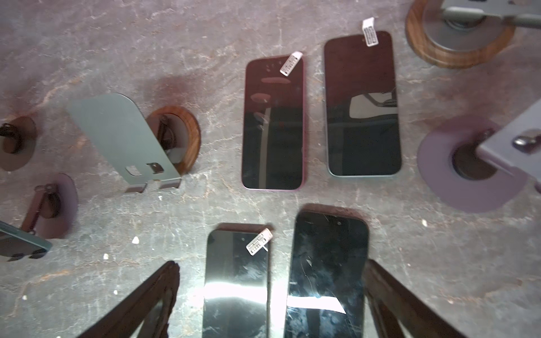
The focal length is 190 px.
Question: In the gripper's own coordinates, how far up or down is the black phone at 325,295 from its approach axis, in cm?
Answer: down by 10.6 centimeters

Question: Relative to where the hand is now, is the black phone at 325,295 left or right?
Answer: right

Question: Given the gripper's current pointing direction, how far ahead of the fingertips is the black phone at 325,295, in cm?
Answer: 5.2 centimeters

